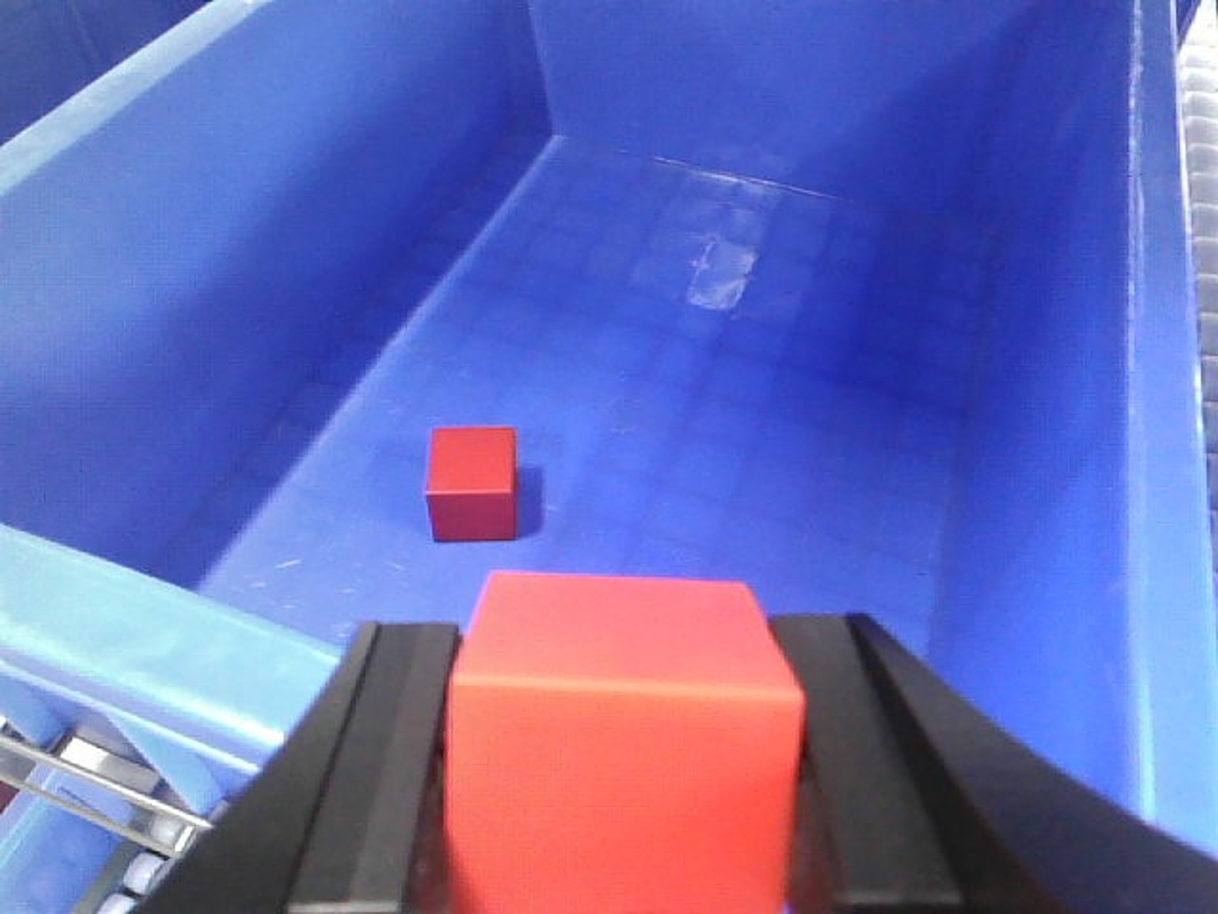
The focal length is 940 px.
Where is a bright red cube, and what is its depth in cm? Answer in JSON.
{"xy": [621, 755], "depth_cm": 9.0}
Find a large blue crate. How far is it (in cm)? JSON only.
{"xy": [1066, 381], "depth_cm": 30.4}
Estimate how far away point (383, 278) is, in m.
0.500
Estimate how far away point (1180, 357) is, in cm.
24.9
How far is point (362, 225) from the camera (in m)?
0.469
